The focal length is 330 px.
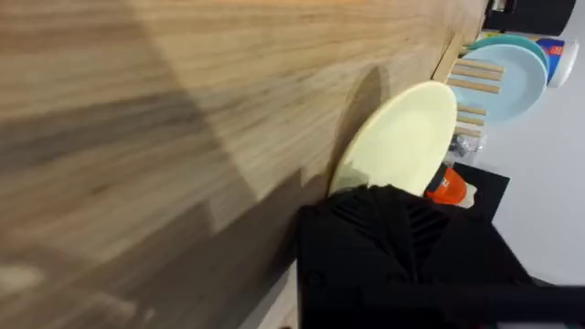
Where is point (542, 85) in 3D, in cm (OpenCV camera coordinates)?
(31.2, -10.2, 41.0)

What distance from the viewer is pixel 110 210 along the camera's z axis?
0.223 ft

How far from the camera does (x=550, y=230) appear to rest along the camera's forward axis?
7.316ft

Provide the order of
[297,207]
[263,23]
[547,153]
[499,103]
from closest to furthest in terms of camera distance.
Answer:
[263,23] → [297,207] → [499,103] → [547,153]

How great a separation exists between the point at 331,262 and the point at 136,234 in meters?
0.080

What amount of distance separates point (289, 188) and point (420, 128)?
0.102 m

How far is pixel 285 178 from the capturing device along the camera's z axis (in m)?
0.135

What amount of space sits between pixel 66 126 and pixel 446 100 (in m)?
0.191

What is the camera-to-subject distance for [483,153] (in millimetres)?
2456

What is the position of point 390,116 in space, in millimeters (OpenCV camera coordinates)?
(55, -28, 180)

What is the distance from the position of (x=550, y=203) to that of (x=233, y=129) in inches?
108.89

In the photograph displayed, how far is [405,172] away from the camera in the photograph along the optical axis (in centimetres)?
21.0

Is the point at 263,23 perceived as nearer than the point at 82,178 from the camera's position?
No

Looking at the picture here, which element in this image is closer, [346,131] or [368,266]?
[368,266]

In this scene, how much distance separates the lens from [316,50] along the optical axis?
12.5 centimetres

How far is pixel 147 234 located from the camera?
0.258 ft

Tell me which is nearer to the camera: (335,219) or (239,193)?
(239,193)

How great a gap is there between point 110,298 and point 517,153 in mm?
2782

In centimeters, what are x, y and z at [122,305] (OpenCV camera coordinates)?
(-4.0, 3.3, 7.9)

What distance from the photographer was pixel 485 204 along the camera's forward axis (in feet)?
7.972

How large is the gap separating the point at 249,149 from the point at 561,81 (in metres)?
0.985

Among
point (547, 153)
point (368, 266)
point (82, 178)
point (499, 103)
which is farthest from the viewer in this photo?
point (547, 153)

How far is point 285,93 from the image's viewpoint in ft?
0.376
